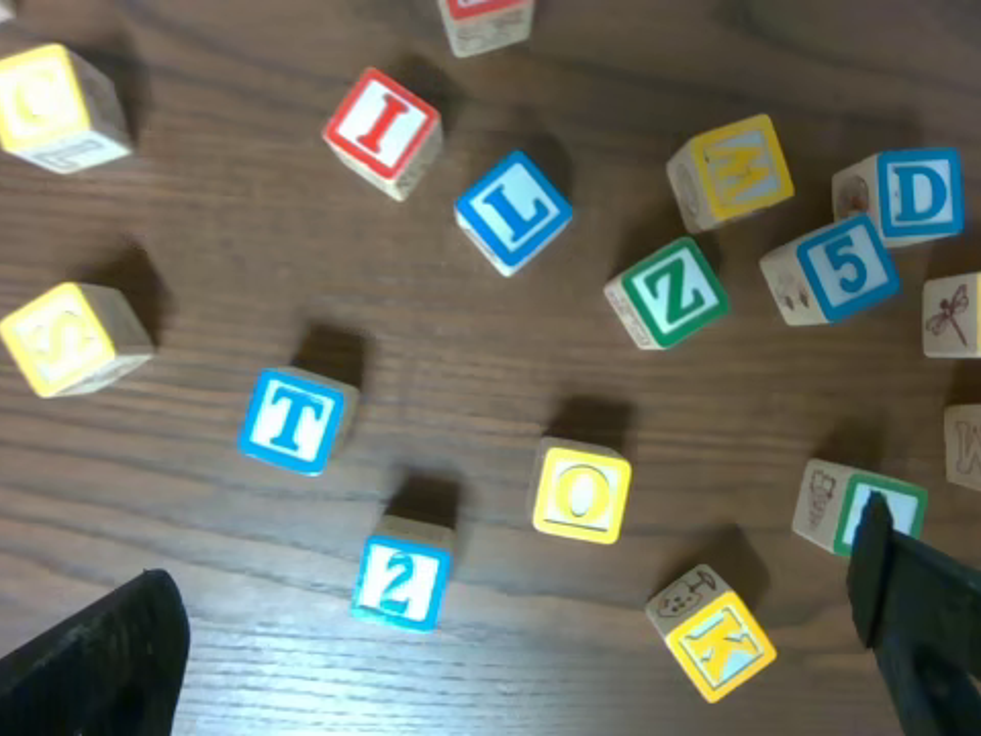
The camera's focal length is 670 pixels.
### In 'from the camera, the yellow cube located at (581, 471) is on the ___ of the block located at (50, 95)', which option is incorrect, left or right?
Left

### Does the left half of the photo contain more or less of the block located at (50, 95) than the right half?
More

### Suppose the wrist-camera picture is spun 180 degrees. Of the yellow cube located at (581, 471) or the block located at (50, 95), which ends up closer to the image's bottom?
The block

### In a Cartesian frame with y pointing up over the image, would subtracting the y of the block located at (50, 95) from the y of the yellow cube located at (581, 471) give a negative or positive number?
Negative

